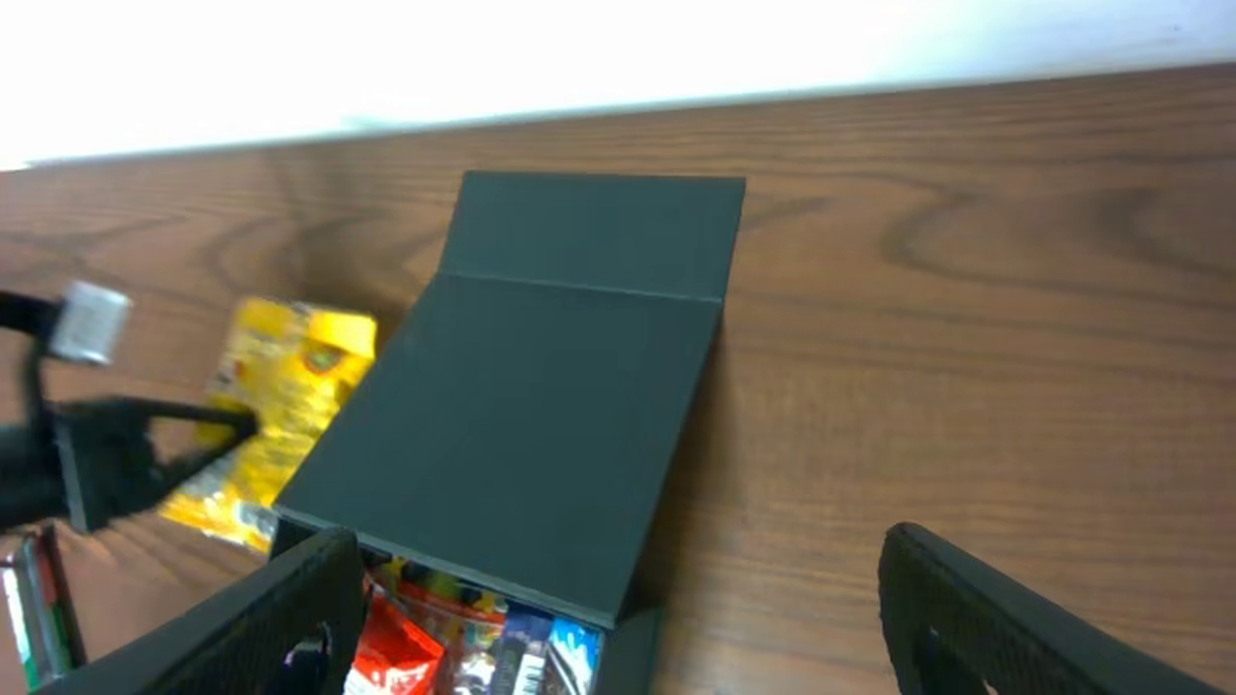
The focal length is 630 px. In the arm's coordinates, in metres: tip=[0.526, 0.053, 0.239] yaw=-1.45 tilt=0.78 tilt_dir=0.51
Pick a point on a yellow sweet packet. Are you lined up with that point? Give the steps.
Yellow sweet packet: pixel (298, 350)
Where the gripper would land, going straight down: (786, 542)
Gap right in the image ≈ -0.300 m
Gap up in the image ≈ 0.118 m
Image right, in the arm's axes = (cos(yaw), sin(yaw)) = (cos(-1.45), sin(-1.45)) = (0.121, -0.993)
Image up, in the arm's axes = (-sin(yaw), cos(yaw)) = (0.993, 0.121)
Move = gap right × image right + gap up × image up = -0.300 × (0.121, -0.993) + 0.118 × (0.993, 0.121) = (0.081, 0.312) m
Goal = tip + move = (0.526, 0.053) + (0.081, 0.312) = (0.607, 0.365) m
Distance to move = √(0.081² + 0.312²) = 0.322 m
Lined up (within 0.02 m)? 0.322 ≥ 0.02, so no
